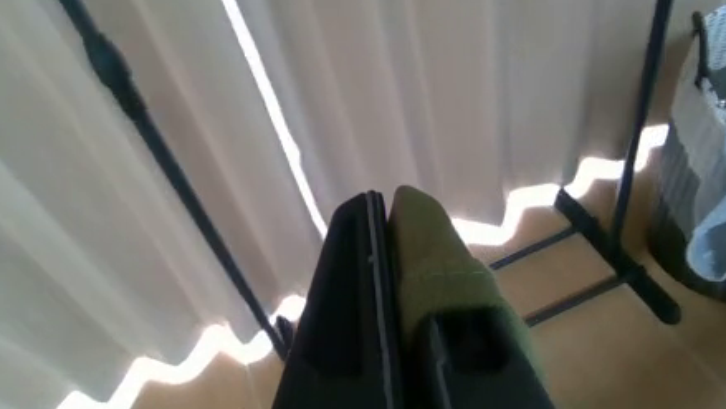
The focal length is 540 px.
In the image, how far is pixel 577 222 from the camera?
4.236 feet

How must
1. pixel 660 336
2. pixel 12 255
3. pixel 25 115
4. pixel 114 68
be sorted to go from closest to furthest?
pixel 114 68 → pixel 25 115 → pixel 12 255 → pixel 660 336

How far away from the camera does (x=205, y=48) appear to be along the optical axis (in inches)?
31.87

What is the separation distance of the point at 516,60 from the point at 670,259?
536mm

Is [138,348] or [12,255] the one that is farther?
[138,348]

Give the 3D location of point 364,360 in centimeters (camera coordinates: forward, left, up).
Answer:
(11.5, 0.0, -3.4)

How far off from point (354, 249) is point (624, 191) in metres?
1.115

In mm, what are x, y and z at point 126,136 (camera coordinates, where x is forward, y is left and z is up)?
(837, 370, 106)

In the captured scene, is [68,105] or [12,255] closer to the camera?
[68,105]

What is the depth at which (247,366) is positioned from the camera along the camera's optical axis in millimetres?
1236

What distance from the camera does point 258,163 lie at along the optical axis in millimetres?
988

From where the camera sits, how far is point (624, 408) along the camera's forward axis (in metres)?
1.007

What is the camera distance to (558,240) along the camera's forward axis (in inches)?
50.53

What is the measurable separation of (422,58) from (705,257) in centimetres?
55.8

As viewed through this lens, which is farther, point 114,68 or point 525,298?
point 525,298

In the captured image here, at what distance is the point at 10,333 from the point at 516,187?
1.115m

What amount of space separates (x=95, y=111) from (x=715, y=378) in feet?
3.857

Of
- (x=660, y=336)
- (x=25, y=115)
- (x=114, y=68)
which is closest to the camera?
(x=114, y=68)

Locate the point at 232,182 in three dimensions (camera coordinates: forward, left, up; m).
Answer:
(0.986, 0.240, 0.038)

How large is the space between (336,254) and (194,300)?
1054mm

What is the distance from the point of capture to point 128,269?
1018 mm

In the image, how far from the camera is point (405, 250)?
146 mm

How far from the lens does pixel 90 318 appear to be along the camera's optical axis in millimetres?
1073
